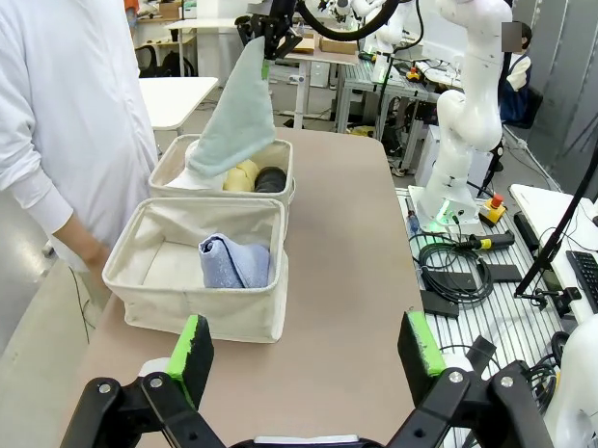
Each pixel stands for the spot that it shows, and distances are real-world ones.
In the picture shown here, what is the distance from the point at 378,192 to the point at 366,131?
1869 millimetres

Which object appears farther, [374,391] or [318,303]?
[318,303]

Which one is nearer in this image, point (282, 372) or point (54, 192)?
point (282, 372)

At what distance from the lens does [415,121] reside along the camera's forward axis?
242.5cm

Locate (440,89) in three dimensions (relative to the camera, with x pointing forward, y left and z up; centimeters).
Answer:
(211.4, -95.4, 91.2)

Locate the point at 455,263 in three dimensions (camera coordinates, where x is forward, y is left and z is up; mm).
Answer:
(927, -447, -112)

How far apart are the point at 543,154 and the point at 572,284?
293.6cm

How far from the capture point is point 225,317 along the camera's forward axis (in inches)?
20.15

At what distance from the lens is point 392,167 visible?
2.678 m

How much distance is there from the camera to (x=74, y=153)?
59.2cm

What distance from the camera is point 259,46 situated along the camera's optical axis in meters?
0.556

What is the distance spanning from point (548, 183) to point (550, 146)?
1.274 feet

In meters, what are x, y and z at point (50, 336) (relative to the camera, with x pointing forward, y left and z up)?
(1.348, 1.219, -0.551)

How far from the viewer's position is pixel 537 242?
99.9 centimetres

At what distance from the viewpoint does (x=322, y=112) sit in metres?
3.325

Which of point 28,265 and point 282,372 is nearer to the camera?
point 282,372

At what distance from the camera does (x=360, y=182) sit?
93.4cm

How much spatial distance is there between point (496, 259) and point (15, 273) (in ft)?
7.801

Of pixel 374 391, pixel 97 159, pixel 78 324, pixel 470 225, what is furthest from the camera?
pixel 78 324

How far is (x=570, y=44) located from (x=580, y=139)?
918mm

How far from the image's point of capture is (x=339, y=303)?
63.0cm

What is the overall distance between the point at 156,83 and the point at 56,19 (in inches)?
43.84

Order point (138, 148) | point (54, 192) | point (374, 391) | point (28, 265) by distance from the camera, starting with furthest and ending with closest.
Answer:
point (28, 265) > point (138, 148) > point (54, 192) > point (374, 391)
